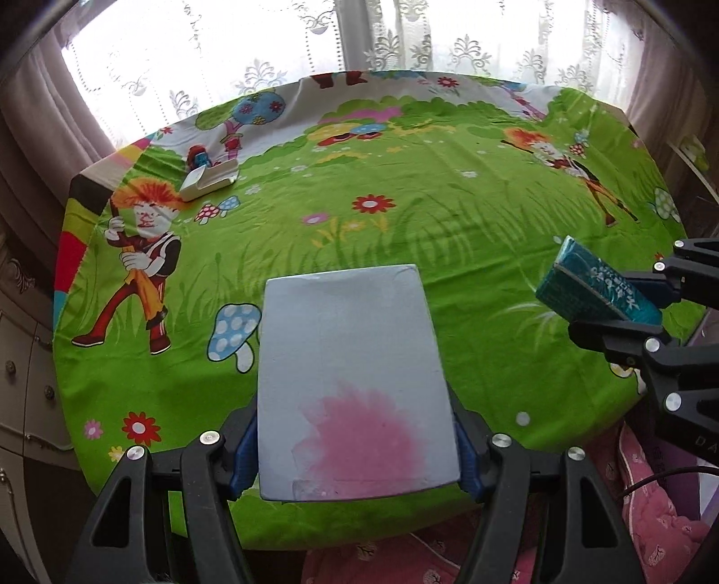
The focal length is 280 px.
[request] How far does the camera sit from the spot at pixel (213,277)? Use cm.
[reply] 23.1 cm
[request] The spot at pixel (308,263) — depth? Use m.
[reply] 0.221 m
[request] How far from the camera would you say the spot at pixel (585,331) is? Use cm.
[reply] 9.7 cm
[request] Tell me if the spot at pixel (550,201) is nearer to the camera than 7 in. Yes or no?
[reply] no
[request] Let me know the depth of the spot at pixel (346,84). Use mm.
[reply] 400 mm
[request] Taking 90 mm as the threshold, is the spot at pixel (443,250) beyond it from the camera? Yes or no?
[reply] yes
